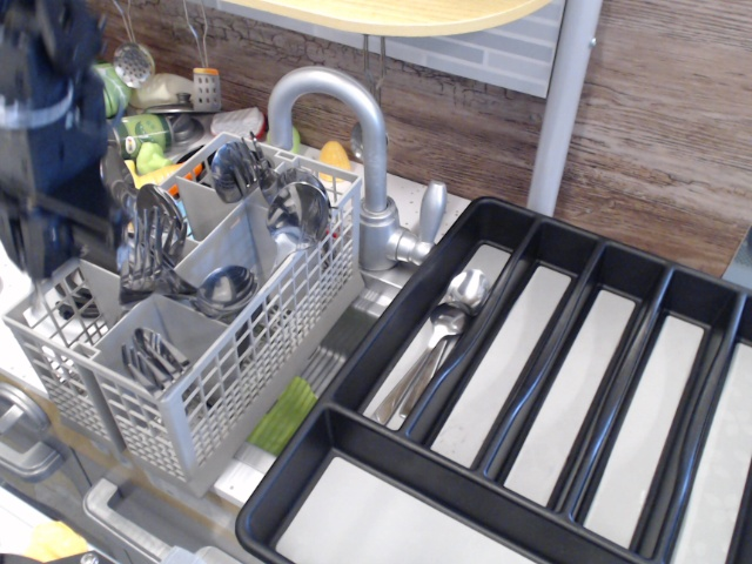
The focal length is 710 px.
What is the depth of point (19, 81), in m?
0.28
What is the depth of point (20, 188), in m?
0.33
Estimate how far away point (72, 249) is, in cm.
38.0
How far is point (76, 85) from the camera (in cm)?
29.9
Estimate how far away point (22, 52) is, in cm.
27.3
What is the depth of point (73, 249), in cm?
38.0
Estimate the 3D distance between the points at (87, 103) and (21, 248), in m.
0.09
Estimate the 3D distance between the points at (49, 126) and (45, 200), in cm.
4.2
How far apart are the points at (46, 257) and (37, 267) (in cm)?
1.7
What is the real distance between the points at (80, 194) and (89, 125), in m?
0.03
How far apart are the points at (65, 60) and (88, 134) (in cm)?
5.6
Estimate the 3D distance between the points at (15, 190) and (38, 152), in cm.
3.0
